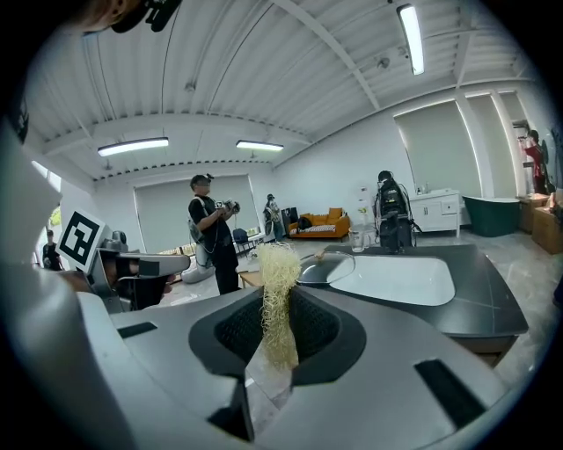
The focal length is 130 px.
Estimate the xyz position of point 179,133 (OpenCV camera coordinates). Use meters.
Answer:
(-1.858, -1.656, 1.816)

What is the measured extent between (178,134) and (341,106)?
10.795ft

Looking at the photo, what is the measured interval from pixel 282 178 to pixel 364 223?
3280 millimetres

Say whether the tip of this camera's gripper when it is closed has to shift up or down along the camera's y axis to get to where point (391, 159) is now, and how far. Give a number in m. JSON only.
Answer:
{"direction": "up", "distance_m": 1.378}

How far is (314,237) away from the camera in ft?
12.404

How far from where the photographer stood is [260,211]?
4.548 m

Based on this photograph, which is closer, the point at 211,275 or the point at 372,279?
the point at 372,279

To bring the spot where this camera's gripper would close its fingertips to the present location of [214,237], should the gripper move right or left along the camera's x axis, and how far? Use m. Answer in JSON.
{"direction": "left", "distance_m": 0.696}

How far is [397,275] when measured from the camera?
1.167 ft

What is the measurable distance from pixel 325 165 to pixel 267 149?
173.1 centimetres

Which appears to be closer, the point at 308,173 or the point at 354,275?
the point at 354,275

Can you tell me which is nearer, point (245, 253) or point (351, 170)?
point (351, 170)

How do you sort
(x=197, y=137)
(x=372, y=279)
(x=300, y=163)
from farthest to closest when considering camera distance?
(x=300, y=163), (x=197, y=137), (x=372, y=279)

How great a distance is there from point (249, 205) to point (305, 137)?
2700 millimetres

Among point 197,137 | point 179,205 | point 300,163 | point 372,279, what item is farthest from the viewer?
point 300,163

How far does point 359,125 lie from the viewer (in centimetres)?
240.0

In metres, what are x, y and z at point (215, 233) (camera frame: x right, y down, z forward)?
(-0.683, 0.113, 1.337)

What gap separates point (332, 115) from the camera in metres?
2.395

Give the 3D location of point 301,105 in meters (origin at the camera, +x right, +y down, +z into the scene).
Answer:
(0.403, -2.206, 2.009)

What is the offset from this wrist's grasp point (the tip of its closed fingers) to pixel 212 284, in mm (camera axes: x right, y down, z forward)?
(-1319, 1159, 2210)

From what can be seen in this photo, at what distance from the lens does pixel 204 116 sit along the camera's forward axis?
1649 mm

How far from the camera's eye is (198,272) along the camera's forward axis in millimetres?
2469

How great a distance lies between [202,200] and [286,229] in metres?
3.290

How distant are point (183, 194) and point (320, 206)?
3.966 m

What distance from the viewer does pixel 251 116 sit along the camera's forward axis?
2.057 meters

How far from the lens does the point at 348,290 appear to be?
1.247ft

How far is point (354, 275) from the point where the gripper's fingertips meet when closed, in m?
0.474
